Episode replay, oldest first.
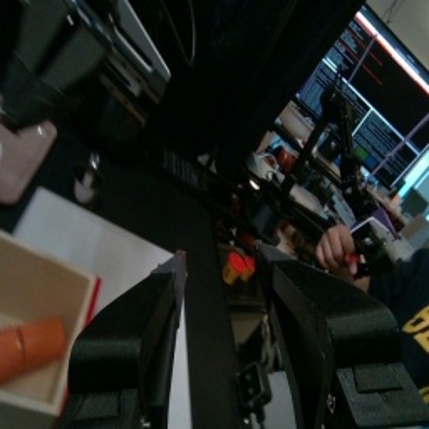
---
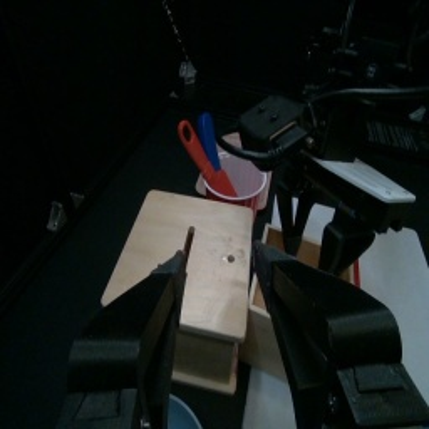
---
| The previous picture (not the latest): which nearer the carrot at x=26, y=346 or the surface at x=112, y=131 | the carrot at x=26, y=346 |
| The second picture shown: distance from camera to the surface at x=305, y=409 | 98 millimeters |
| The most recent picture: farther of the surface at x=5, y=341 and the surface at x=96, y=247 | the surface at x=96, y=247 |
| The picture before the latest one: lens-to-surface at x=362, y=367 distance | 71 millimeters |
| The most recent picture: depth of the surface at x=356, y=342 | 71 millimeters |
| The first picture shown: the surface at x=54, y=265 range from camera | 252 millimeters |
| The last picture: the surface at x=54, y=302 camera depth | 362 millimeters |
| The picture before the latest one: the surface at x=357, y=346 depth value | 71 millimeters |
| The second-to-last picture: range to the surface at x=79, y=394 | 69 millimeters |
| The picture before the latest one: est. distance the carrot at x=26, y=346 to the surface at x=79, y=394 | 226 millimeters |
